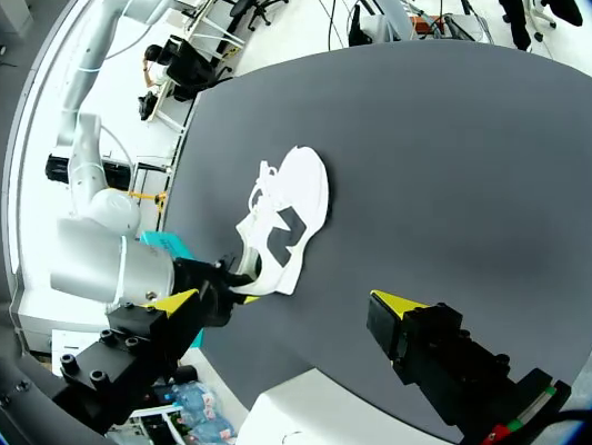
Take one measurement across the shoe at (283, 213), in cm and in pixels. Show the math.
Real size ≈ 30.8 cm
Edge pixels: (252, 295), (310, 148)
Size in pixels = sqrt((310 - 252)^2 + (295 - 148)^2) = 158 px
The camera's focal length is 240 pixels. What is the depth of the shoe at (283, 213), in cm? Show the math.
Depth = focal length * real size / size in pixels = 240 * 30.8 / 158 = 46.8 cm
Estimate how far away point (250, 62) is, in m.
2.360
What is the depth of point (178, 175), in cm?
102.7
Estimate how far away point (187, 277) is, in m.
0.307
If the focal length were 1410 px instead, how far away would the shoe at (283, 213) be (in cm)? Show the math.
Depth = focal length * real size / size in pixels = 1410 * 30.8 / 158 = 274.9 cm
